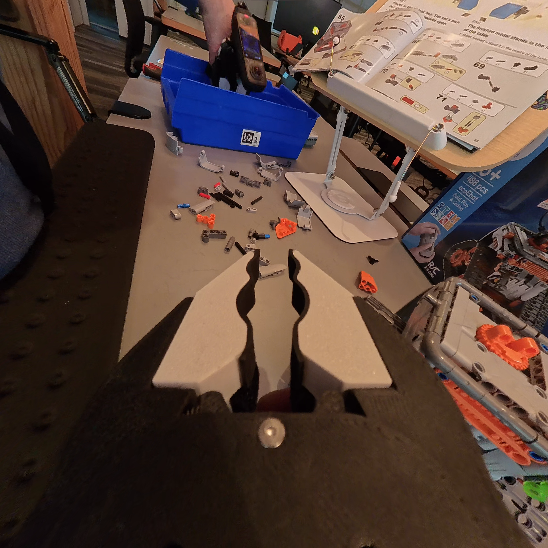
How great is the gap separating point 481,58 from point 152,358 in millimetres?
476

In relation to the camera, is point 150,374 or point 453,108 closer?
point 150,374

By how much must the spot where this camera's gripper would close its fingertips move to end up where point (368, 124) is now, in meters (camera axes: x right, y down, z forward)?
(0.960, -1.504, 2.175)

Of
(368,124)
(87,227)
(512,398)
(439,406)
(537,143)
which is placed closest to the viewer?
(439,406)

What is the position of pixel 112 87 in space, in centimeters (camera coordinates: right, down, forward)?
(-175.3, -201.9, 249.2)

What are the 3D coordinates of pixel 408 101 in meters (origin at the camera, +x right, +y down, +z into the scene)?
(0.177, -0.228, 0.303)

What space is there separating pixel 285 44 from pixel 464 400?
6.500m

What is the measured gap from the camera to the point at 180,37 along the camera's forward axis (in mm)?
1490

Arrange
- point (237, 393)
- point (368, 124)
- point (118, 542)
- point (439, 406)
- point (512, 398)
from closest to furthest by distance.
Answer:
1. point (118, 542)
2. point (439, 406)
3. point (512, 398)
4. point (237, 393)
5. point (368, 124)

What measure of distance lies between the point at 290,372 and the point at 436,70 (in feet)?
1.377

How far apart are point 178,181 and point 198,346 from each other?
352 millimetres

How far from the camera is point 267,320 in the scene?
239mm

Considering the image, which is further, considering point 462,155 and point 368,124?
point 368,124

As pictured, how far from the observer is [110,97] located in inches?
90.96

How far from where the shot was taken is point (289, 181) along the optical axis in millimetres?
464

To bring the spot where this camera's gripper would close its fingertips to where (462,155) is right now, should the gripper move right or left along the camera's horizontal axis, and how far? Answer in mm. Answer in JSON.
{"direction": "right", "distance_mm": 226}

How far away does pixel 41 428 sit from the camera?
128 mm

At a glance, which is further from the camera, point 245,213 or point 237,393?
point 245,213

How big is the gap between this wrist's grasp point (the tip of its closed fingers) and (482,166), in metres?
0.289

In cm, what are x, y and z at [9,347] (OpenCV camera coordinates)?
(-16.8, 4.7, 14.6)

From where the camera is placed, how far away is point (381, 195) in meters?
0.583

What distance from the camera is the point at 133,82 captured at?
0.579m

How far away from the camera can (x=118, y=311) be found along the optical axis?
7.46 inches

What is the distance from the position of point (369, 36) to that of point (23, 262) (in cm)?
51.8

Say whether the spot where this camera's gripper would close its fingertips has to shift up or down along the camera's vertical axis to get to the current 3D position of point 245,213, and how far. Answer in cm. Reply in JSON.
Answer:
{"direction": "up", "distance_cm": 7.8}

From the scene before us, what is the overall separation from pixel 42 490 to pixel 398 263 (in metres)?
0.443

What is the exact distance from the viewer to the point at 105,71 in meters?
2.754
